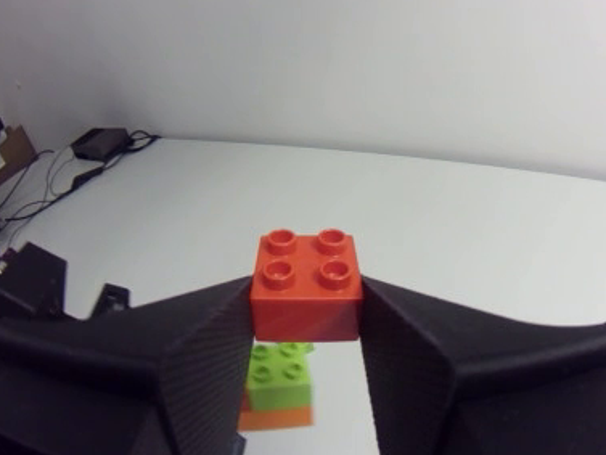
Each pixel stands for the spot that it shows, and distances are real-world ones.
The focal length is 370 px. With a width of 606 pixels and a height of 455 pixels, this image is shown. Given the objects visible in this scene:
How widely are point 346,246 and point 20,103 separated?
7.278 feet

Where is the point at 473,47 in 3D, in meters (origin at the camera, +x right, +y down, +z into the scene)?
(0.270, -0.278, 0.481)

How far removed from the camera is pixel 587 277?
370 millimetres

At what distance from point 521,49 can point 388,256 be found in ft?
1.26

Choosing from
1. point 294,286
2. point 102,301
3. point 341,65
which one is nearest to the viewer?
point 294,286

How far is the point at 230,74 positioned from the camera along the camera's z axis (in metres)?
0.75

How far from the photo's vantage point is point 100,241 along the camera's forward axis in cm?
67.0

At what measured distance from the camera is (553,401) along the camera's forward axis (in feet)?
0.11

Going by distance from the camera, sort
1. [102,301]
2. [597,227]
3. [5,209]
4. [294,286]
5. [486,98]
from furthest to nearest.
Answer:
[5,209]
[486,98]
[597,227]
[102,301]
[294,286]

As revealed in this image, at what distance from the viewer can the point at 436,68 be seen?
21.13 inches

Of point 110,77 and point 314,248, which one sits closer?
point 314,248

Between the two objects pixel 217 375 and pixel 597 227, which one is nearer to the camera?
pixel 217 375

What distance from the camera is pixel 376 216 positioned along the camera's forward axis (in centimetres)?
56.0

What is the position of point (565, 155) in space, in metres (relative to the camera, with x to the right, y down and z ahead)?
(0.460, -0.115, 0.514)

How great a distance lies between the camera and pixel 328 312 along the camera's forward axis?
0.10m

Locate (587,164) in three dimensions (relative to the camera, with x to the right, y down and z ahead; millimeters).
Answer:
(505, -97, 499)

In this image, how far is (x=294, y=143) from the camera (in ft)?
2.63

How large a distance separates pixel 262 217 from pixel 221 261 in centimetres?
11.0

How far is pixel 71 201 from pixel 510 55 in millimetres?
1050

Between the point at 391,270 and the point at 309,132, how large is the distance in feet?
1.30

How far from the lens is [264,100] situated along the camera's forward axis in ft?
2.47

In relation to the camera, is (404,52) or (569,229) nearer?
(569,229)

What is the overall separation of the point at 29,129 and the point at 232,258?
1.93 meters
